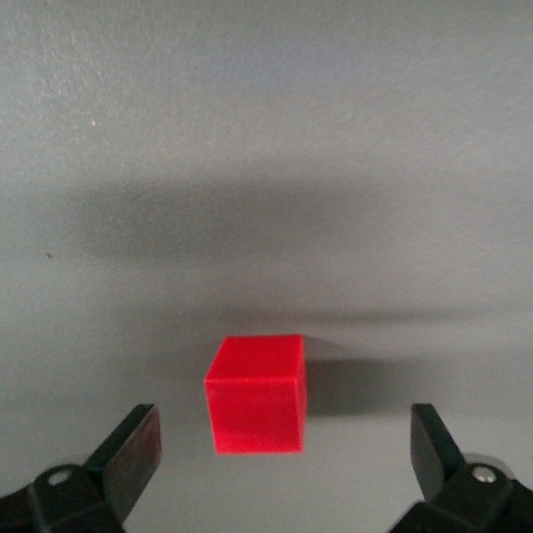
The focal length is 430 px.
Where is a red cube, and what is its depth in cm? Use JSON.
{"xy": [255, 383], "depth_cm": 15.8}
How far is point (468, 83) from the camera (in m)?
0.158
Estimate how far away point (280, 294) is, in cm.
18.6
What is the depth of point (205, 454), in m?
0.214
